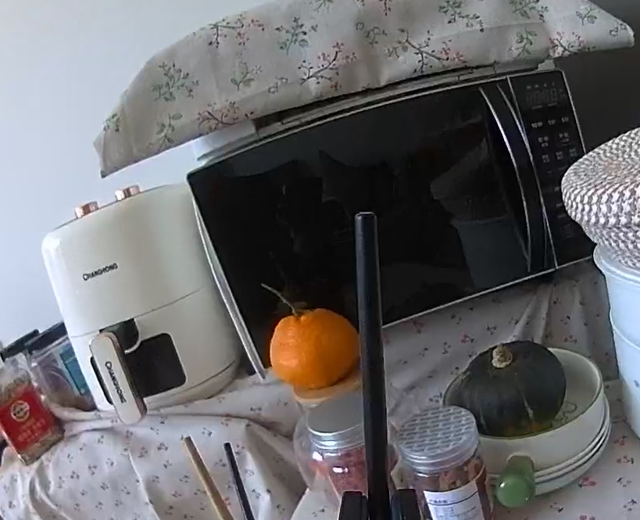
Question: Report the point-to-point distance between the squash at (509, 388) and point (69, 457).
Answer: approx. 591 mm

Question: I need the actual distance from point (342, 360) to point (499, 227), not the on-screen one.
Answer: approx. 254 mm

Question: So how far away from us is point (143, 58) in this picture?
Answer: approx. 784 mm

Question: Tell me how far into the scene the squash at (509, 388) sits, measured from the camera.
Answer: approx. 366 mm

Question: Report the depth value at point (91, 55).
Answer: approx. 777 mm

